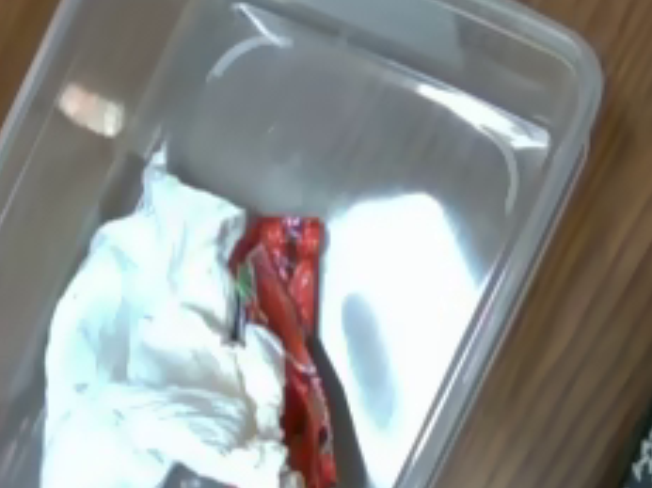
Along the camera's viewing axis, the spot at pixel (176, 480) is 16.1 inches out.
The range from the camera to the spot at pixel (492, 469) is 15.0 inches.
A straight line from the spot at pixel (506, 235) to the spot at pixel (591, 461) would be 3.9 inches long.
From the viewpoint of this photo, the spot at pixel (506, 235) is 15.3 inches away.
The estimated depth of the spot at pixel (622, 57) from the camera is 15.1 inches.
